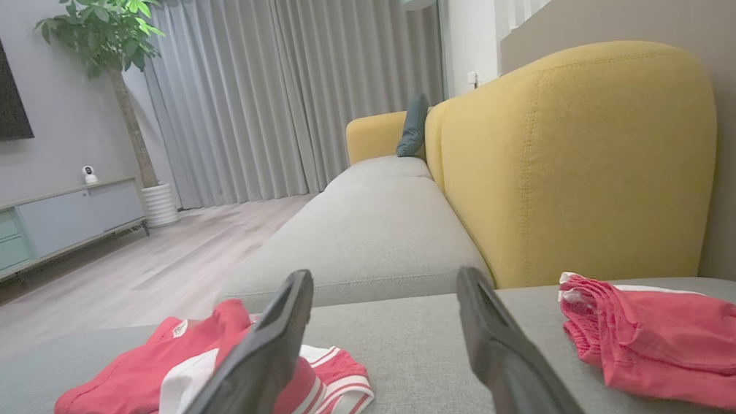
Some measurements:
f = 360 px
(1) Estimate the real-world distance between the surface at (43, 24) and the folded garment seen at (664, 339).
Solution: 4.04 metres
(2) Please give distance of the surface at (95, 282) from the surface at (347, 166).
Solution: 2.53 metres
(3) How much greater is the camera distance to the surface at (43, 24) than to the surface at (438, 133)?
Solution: 1.14 metres
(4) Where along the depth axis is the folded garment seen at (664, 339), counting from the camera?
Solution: 0.23 metres
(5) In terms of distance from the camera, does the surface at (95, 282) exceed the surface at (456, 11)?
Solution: Nope
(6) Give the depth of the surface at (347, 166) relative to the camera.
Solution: 4.00 metres
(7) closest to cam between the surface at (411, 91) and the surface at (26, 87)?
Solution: The surface at (26, 87)
